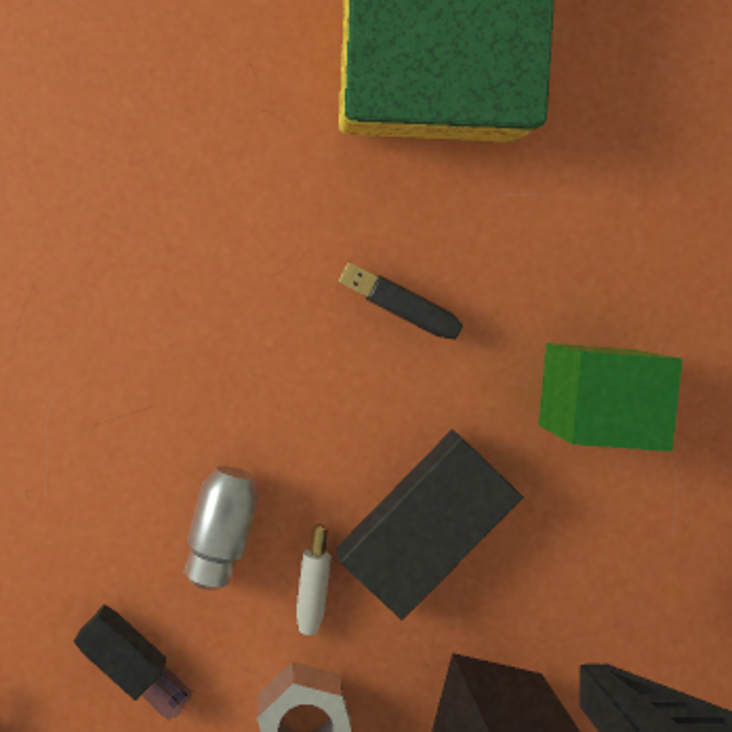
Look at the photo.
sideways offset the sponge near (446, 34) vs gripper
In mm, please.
right 55 millimetres
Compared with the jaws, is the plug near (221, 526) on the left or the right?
left
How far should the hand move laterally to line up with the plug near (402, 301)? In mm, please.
right 44 millimetres
